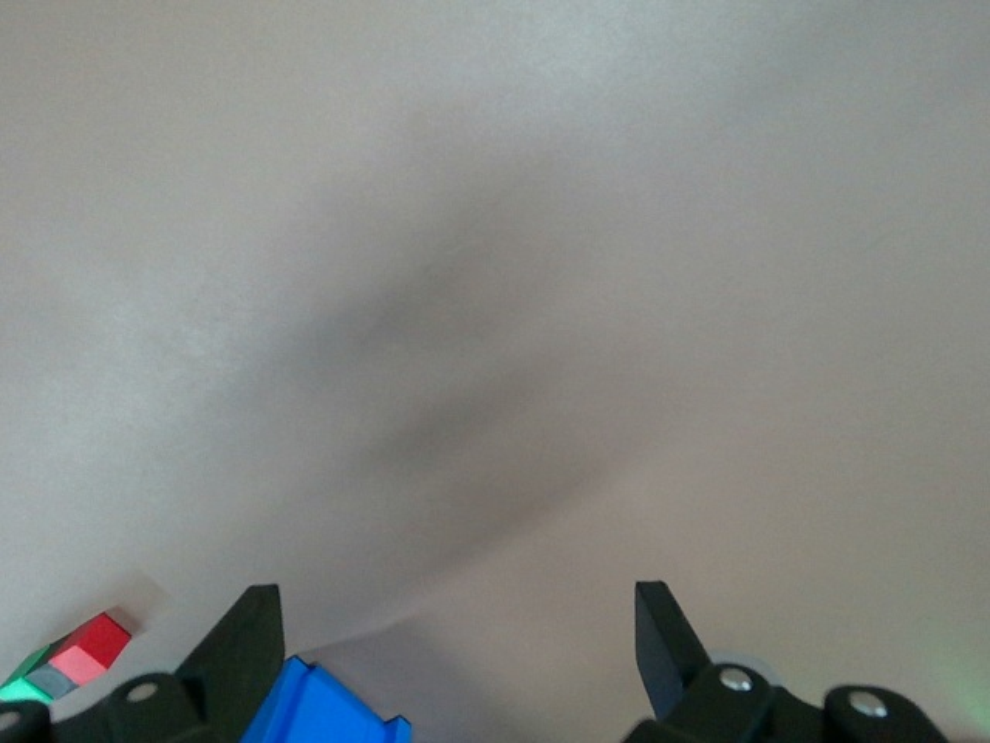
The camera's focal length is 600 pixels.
- the blue bin located at (307, 705) depth (cm): 50.8
- Image vertical correction to aim the gripper at the blue bin located at (307, 705): down
- the blue bin located at (307, 705) L/R of the fingertips: left
